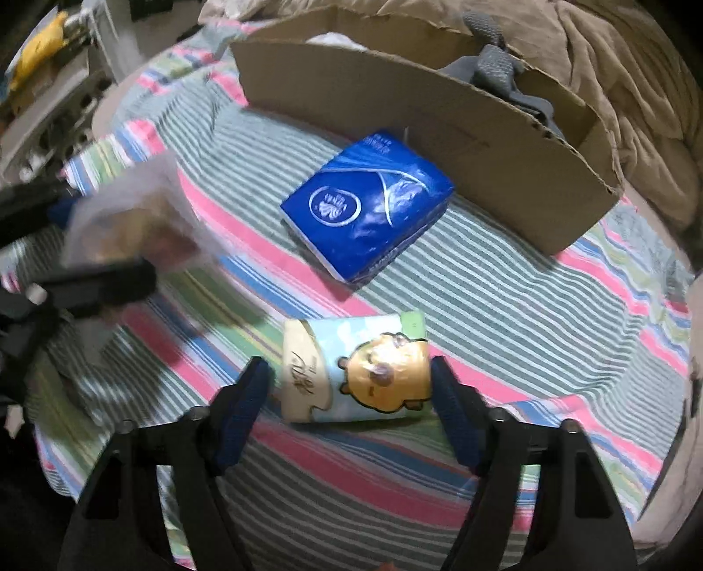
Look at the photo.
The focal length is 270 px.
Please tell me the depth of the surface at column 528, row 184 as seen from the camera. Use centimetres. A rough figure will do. About 10 cm from the camera.
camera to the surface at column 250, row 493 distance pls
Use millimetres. 75 mm or so.
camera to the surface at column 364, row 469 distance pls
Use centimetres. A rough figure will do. Around 8 cm.
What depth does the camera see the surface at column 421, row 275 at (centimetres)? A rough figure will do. Roughly 13 cm from the viewpoint.
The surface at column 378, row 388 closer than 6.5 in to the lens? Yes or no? yes
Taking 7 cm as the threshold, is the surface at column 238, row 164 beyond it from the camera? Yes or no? yes
